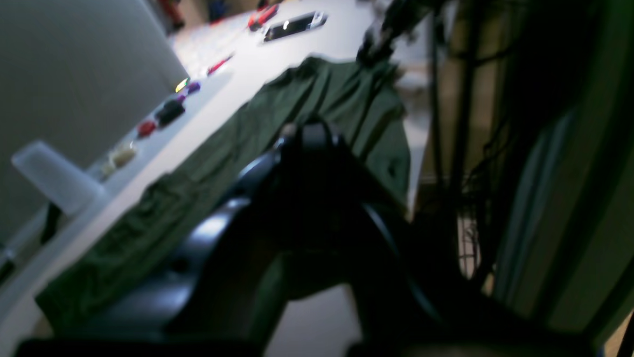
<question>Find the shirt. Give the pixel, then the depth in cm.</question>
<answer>(x=338, y=97), 54.0 cm</answer>
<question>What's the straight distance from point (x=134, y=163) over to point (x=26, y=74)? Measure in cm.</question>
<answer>27.9 cm.</answer>
